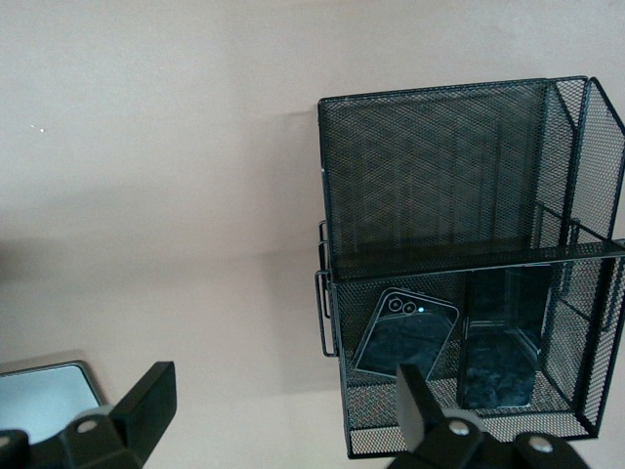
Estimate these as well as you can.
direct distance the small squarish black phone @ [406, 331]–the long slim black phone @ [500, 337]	0.087 m
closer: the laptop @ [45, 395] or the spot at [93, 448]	the spot at [93, 448]
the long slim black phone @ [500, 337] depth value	0.345 m
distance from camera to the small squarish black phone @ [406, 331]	0.346 m
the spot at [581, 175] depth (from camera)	0.349 m
